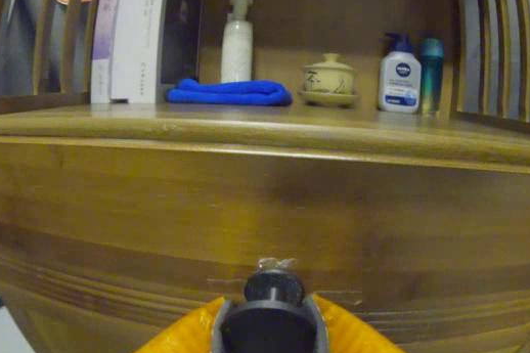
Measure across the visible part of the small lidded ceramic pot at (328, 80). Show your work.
True span ~ 7.0 cm
Edge pixels: (303, 77), (354, 82)
Span in the image = sqrt((354 - 303)**2 + (82 - 77)**2) = 51 px
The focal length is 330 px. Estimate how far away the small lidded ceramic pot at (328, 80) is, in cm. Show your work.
Depth = focal length * true span / span in the image = 330 * 7.0 / 51 = 45.3 cm
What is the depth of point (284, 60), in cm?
49.6
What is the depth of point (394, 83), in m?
0.46
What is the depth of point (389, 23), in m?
0.46
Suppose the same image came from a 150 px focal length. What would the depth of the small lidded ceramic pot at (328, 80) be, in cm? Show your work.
Depth = focal length * true span / span in the image = 150 * 7.0 / 51 = 20.6 cm
